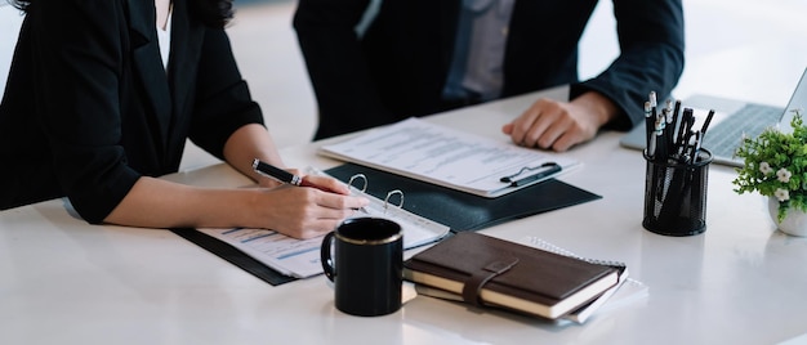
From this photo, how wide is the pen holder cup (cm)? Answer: 7 centimetres
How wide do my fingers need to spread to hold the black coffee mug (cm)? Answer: 8 centimetres
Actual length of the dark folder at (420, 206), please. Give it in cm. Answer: 47 centimetres
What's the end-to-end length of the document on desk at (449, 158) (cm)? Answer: 31 centimetres
